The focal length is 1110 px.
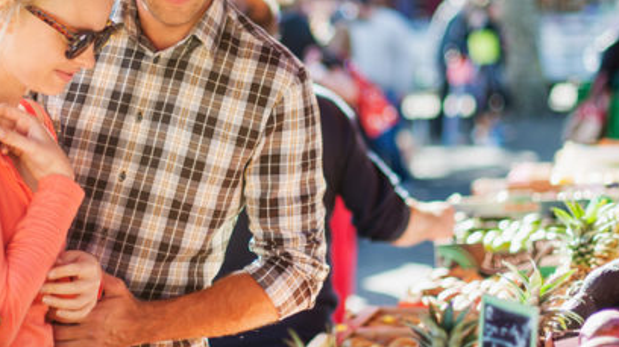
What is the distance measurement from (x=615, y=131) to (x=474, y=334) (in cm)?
833

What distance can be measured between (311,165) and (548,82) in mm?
18905

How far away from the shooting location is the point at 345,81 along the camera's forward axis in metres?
9.32

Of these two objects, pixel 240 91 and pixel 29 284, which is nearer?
pixel 29 284

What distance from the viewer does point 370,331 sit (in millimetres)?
3680

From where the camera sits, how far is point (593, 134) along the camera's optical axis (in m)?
10.0

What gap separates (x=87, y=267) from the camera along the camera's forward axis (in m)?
2.30

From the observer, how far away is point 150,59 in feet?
9.00

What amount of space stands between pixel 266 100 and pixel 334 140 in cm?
129

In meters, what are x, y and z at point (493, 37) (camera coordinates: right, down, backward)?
(2.77, -2.05, -16.60)

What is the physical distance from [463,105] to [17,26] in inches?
623

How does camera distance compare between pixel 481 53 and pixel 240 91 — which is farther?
pixel 481 53

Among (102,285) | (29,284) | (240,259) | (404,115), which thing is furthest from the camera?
(404,115)

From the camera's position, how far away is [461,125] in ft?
58.9

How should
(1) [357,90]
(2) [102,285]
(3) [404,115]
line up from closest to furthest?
(2) [102,285]
(1) [357,90]
(3) [404,115]

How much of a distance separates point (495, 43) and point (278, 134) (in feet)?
46.9

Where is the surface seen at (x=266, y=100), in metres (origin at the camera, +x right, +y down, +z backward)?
(-0.10, -0.18, -2.71)

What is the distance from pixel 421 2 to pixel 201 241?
25.6 metres

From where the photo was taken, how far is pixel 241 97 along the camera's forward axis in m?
2.71

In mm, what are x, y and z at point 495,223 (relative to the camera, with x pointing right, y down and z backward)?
(832, 224, -4946)

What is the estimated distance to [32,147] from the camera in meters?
2.17

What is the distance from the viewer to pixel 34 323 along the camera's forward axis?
2.24m

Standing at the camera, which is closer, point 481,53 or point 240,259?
point 240,259
